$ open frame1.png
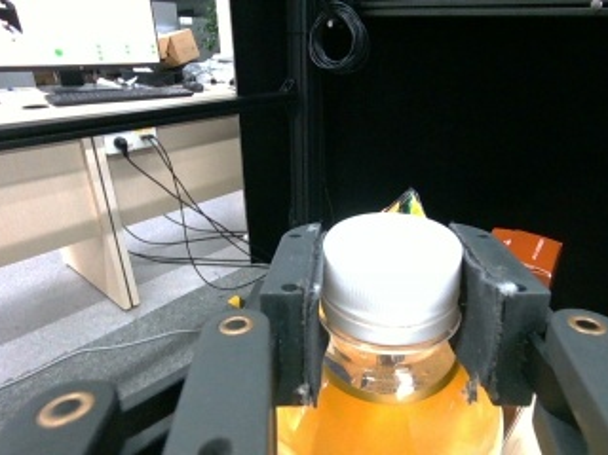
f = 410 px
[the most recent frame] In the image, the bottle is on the right.
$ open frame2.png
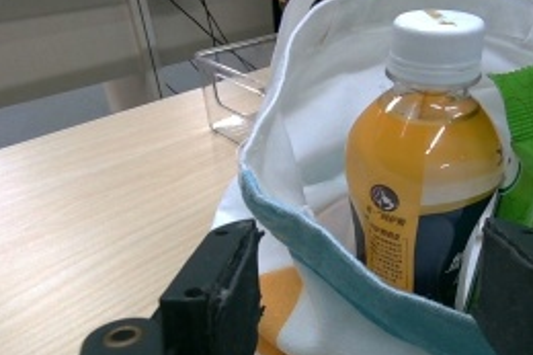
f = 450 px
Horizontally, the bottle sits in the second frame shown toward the right.
